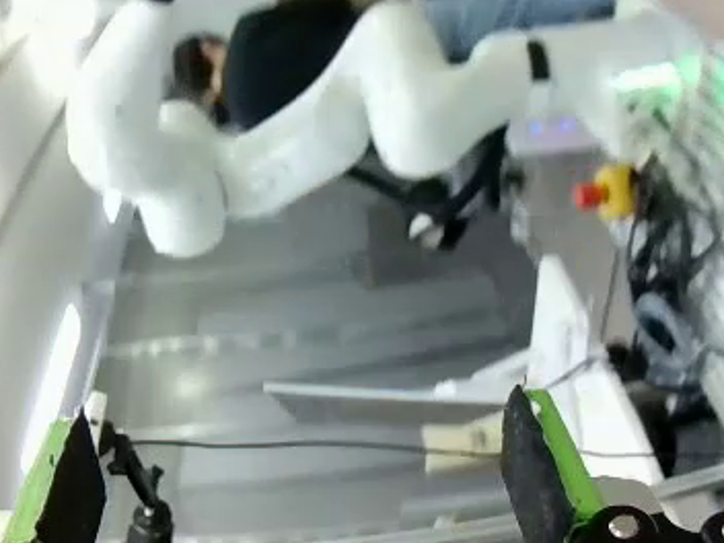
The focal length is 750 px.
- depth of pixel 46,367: 326 cm
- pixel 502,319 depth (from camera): 409 cm
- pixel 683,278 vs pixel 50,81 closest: pixel 683,278
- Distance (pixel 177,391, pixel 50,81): 175 cm
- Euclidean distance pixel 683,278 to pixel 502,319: 320 cm
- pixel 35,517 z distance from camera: 11 cm
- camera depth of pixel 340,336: 397 cm
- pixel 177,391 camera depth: 368 cm
